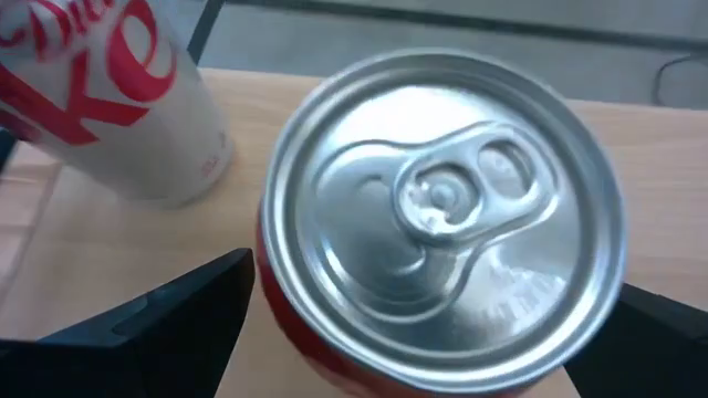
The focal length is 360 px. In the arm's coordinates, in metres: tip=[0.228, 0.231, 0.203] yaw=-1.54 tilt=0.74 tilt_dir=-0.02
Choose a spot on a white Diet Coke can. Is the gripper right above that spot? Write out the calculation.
White Diet Coke can: pixel (100, 100)
Going straight down, the gripper lands at: (390, 264)
Offset right in the picture ≈ -0.087 m
Offset up in the picture ≈ 0.044 m
Picture right, in the arm's axes = (cos(yaw), sin(yaw)) = (cos(-1.54), sin(-1.54)) = (0.031, -1.000)
Picture up, in the arm's axes = (-sin(yaw), cos(yaw)) = (1.000, 0.031)
Move = offset right × picture right + offset up × picture up = -0.087 × (0.031, -1.000) + 0.044 × (1.000, 0.031) = (0.041, 0.088) m
Goal = tip + move = (0.228, 0.231) + (0.041, 0.088) = (0.269, 0.319) m
Length of the move = √(0.041² + 0.088²) = 0.097 m
Lined up (within 0.02 m)? 0.097 ≥ 0.02, so no
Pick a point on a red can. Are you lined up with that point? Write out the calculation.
Red can: pixel (444, 210)
Going straight down, the gripper lands at: (390, 264)
Offset right in the picture ≈ 0.004 m
Offset up in the picture ≈ 0.001 m
Picture right, in the arm's axes = (cos(yaw), sin(yaw)) = (cos(-1.54), sin(-1.54)) = (0.031, -1.000)
Picture up, in the arm's axes = (-sin(yaw), cos(yaw)) = (1.000, 0.031)
Move = offset right × picture right + offset up × picture up = 0.004 × (0.031, -1.000) + 0.001 × (1.000, 0.031) = (0.001, -0.004) m
Goal = tip + move = (0.228, 0.231) + (0.001, -0.004) = (0.229, 0.227) m
Length of the move = √(0.001² + (-0.004)²) = 0.004 m
Lined up (within 0.02 m)? 0.004 < 0.02, so yes
